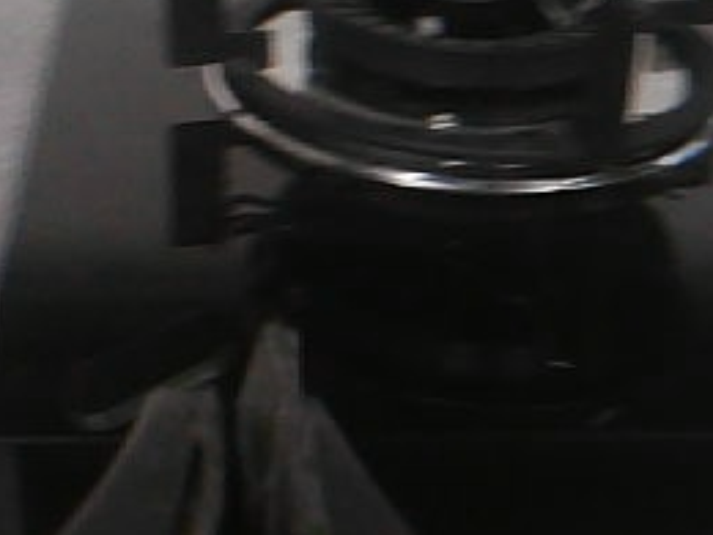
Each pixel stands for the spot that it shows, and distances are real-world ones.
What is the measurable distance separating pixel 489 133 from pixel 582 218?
4.2 centimetres

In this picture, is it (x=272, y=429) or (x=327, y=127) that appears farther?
(x=327, y=127)

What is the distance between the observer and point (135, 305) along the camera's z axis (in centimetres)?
34.3

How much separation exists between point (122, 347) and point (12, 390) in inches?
1.18

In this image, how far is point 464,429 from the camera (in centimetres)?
30.9

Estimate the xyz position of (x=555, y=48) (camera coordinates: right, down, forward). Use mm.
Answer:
(61, -68, 416)

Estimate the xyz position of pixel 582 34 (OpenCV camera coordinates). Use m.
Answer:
(0.065, -0.067, 0.391)

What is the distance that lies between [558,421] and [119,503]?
224 mm

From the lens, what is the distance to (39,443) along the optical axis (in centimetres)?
29.5

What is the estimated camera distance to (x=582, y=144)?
0.406 m

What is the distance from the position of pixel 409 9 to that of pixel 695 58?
0.103 meters

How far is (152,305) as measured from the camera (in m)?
0.344

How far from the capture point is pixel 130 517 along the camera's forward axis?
0.313 feet

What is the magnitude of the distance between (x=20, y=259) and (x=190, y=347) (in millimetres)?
63

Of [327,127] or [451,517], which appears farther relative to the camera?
[327,127]

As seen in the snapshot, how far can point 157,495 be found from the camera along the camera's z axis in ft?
0.327

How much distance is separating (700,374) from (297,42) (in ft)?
0.632

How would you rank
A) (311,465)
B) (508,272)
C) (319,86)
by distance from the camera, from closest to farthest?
(311,465), (508,272), (319,86)

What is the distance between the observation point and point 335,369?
325 mm

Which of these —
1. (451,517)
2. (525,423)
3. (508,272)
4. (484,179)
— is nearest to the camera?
(451,517)

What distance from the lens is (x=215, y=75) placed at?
18.08 inches

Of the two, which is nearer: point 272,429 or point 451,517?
point 272,429

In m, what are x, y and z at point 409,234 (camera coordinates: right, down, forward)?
(0.015, -0.009, 0.379)
